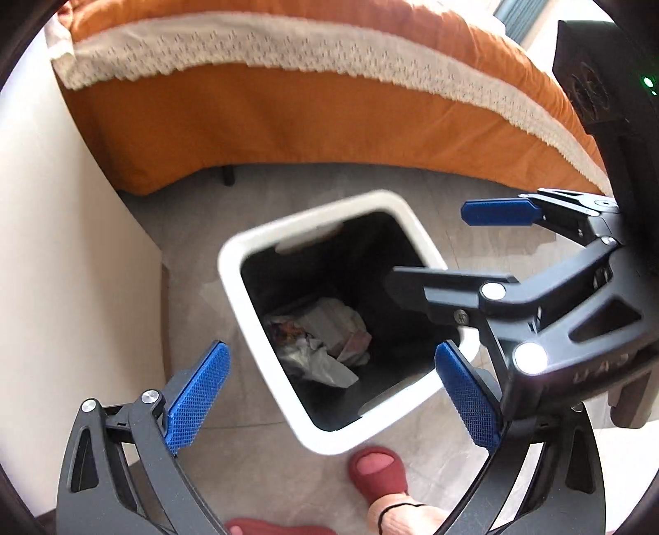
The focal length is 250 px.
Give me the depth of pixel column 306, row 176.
62.0 cm, roughly.
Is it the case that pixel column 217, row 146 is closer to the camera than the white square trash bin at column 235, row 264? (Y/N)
N
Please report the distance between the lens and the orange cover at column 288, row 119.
It's roughly 36.6 cm from the lens.
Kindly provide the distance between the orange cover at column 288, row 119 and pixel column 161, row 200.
About 39.3 cm apart.
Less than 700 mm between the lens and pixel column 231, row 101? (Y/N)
Y
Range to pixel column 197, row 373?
Its depth is about 8.0 cm.
